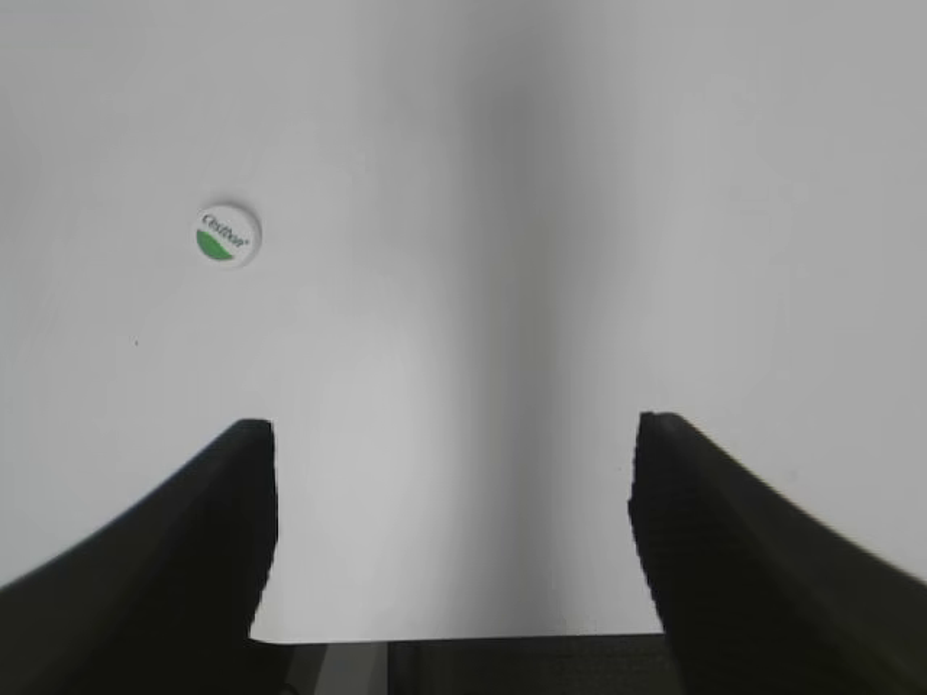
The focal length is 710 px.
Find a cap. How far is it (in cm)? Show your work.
Pixel: (226, 236)
Opposite edges: (196, 234), (259, 234)
Size in pixels = 259 - 196 = 63 px
Physical size: about 3.0 cm
Depth = focal length * physical size / size in pixels = 710 * 3.0 / 63 = 33.8 cm
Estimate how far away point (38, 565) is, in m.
0.367
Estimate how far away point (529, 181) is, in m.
0.352
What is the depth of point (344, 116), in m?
0.345
